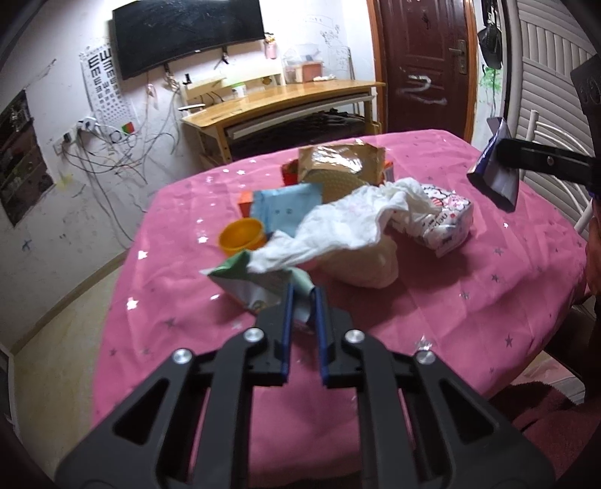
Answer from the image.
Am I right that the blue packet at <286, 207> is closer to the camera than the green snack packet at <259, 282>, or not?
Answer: No
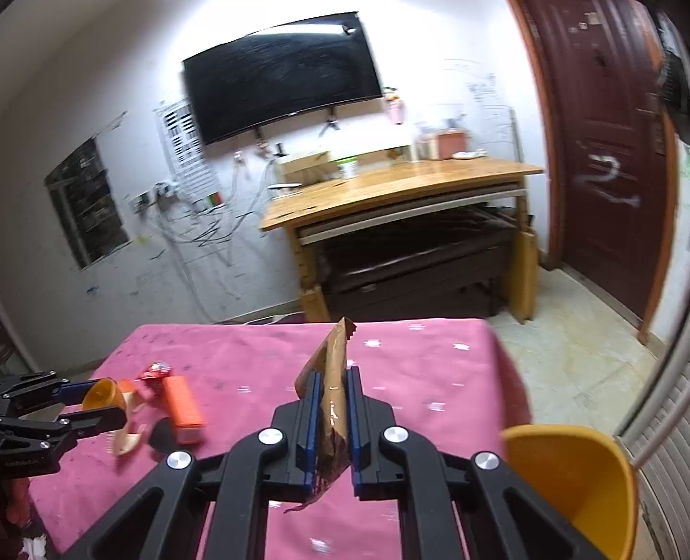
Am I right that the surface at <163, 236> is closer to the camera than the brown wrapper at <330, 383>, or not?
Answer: No
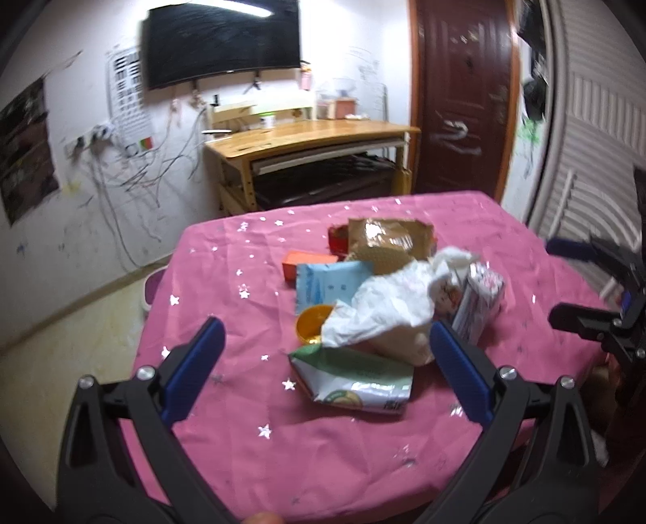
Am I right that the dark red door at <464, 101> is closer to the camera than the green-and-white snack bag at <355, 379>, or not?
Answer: No
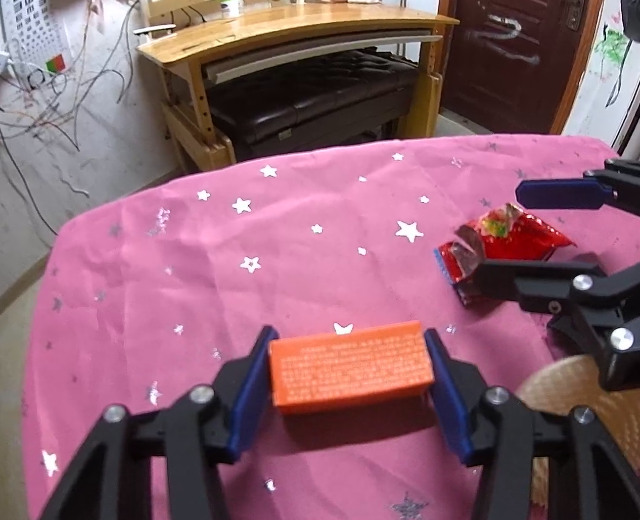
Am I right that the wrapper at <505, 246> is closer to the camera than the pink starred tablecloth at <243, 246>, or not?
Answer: Yes
